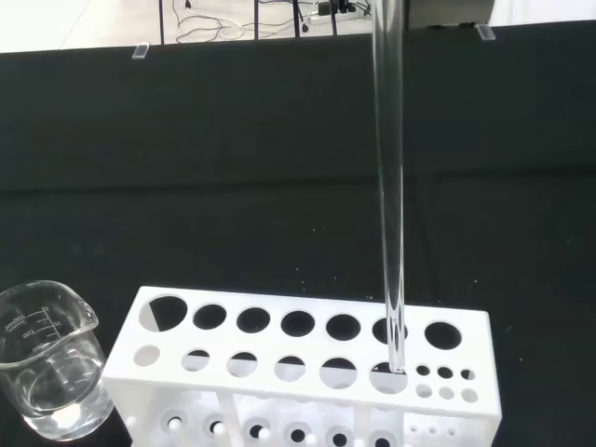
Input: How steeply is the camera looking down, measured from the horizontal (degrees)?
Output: 43
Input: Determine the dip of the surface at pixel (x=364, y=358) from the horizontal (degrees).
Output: 1
